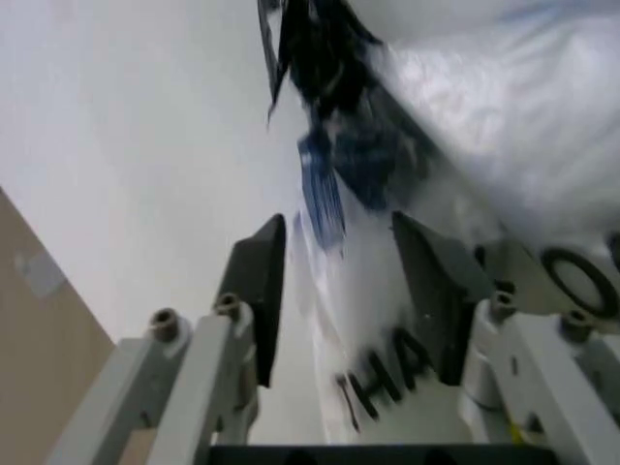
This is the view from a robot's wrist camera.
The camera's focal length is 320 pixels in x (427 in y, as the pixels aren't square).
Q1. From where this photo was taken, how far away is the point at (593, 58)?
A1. 4.0 in.

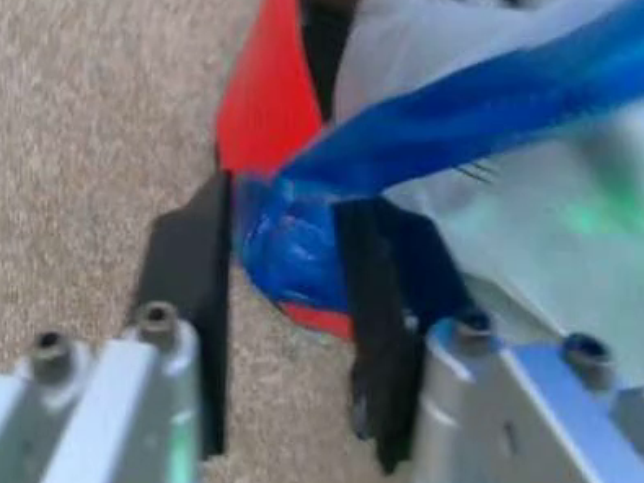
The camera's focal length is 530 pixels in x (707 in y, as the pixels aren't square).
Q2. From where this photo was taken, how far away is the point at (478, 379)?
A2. 3.5 in.

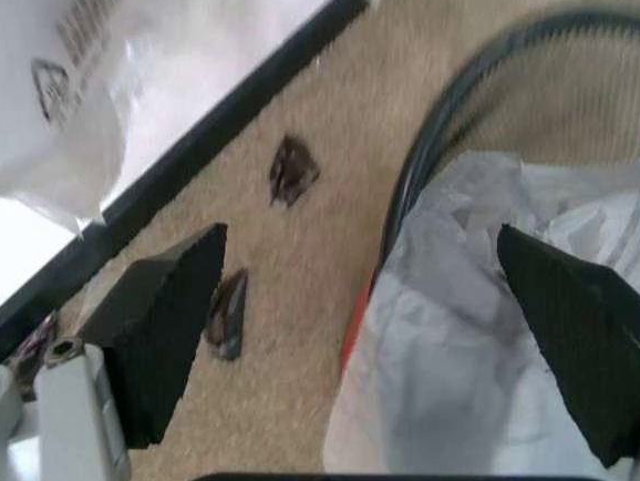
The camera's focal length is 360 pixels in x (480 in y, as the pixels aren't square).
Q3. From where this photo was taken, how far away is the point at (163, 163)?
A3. 13.4 in.

